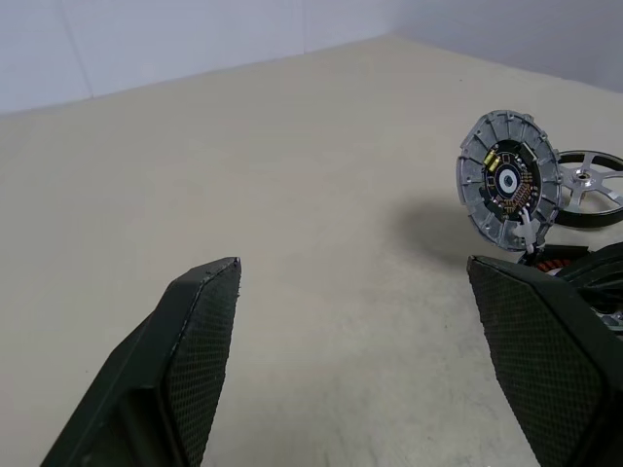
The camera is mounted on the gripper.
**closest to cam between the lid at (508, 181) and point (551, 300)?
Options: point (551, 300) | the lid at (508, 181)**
point (551, 300)

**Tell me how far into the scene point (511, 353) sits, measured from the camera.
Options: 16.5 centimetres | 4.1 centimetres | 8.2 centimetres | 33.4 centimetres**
8.2 centimetres

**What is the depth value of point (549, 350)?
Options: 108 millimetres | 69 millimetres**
69 millimetres

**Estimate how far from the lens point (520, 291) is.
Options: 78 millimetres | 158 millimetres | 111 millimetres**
78 millimetres

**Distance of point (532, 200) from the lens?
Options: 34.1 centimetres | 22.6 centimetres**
22.6 centimetres

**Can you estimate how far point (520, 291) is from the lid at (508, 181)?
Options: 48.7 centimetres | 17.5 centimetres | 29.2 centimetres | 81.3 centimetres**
17.5 centimetres

